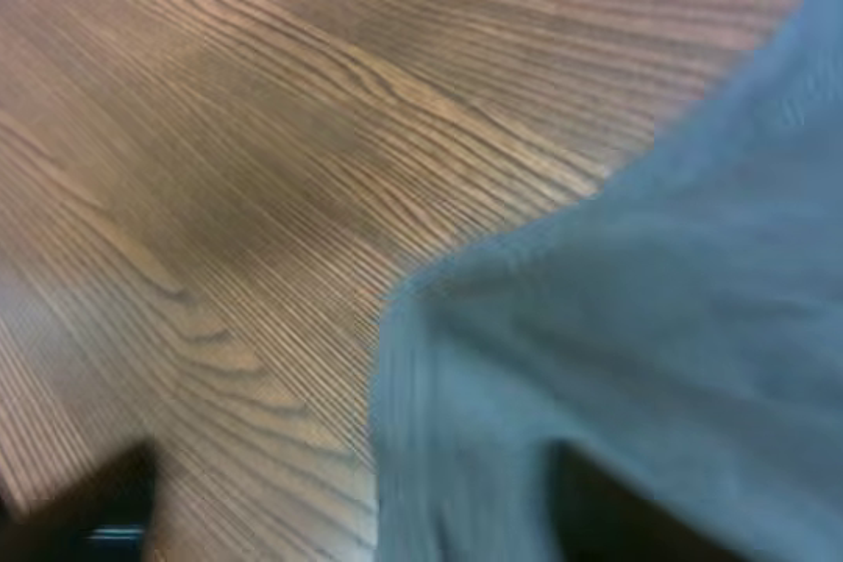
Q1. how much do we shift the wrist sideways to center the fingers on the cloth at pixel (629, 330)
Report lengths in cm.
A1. 10.6 centimetres to the right

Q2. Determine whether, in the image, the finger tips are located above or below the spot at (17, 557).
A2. Above

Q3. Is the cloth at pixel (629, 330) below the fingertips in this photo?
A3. No

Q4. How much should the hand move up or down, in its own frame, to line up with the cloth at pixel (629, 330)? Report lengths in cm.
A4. 2.6 centimetres down

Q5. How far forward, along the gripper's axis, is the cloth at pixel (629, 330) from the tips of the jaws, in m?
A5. Around 0.096 metres

